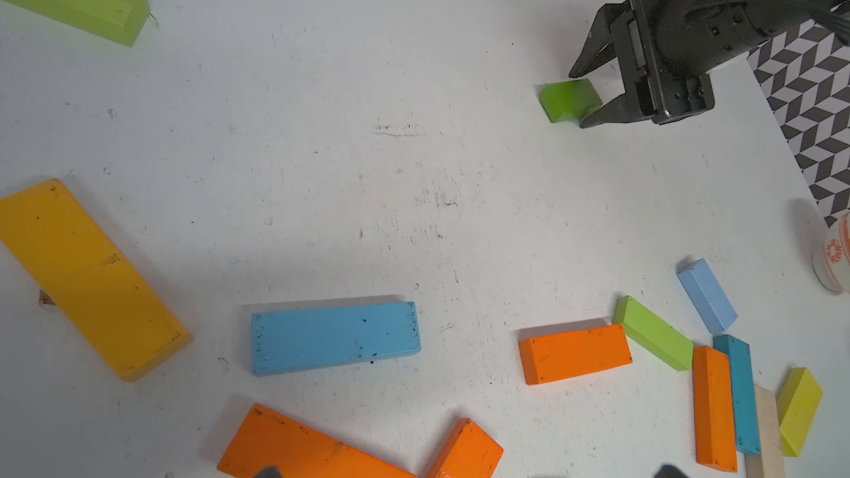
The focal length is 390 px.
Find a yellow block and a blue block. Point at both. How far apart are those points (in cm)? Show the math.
Yellow block: pixel (41, 224), depth: about 17.6 cm
Blue block: pixel (300, 339), depth: about 20.2 cm
Offset across the image: about 12.0 cm
Depth offset = 20.2 - 17.6 = 2.6 cm
Total distance = sqrt(offset across the image^2 + depth offset^2) = sqrt(12.0^2 + 2.6^2) = 12.3 cm
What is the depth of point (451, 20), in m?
0.355
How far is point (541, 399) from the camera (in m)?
0.264
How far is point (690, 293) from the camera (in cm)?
36.4
